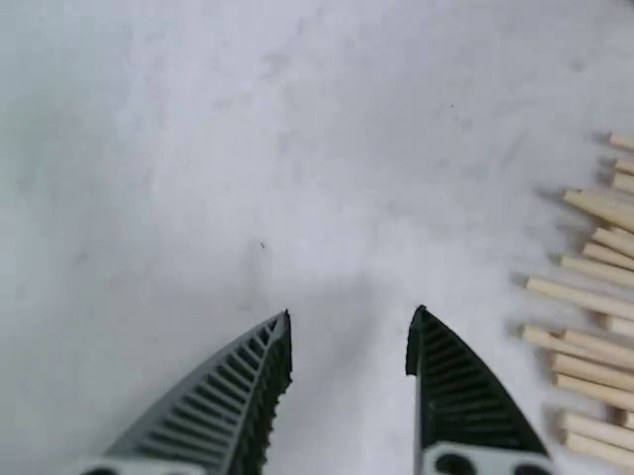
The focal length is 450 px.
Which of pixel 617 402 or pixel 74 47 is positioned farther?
pixel 74 47

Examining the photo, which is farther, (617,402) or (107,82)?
(107,82)

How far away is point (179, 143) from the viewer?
145 mm

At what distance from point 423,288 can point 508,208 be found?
3.7 centimetres

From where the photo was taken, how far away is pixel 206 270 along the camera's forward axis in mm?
140

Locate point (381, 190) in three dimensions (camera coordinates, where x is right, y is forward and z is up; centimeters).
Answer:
(2.4, 14.2, 1.3)

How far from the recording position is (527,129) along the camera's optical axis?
0.470 ft

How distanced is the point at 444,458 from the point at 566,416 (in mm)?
69

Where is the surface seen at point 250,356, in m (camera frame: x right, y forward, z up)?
(-0.013, 0.101, -0.028)

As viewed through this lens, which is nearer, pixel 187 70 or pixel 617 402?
pixel 617 402

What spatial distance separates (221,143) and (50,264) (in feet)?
0.214

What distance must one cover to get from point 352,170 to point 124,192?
7.3 centimetres

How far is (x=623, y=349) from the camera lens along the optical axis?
0.122 meters

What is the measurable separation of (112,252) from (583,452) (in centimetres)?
14.6

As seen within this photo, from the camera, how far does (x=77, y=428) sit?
0.439ft

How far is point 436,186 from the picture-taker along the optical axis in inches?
5.58

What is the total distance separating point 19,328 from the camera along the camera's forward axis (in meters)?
0.138

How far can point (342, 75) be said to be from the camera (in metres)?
0.147

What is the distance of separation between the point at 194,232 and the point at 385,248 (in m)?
0.060

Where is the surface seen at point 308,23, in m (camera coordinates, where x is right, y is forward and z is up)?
(0.001, 0.150, 0.069)

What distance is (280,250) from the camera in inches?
5.52
